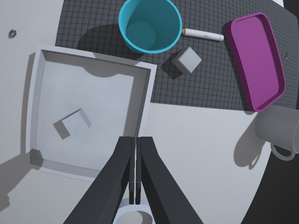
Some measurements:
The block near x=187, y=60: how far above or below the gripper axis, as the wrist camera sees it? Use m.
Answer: up 0.039 metres
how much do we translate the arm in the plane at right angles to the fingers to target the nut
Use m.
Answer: left 0.227 metres and up 0.100 metres
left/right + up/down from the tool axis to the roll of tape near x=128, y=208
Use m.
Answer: left 0.014 metres and down 0.226 metres
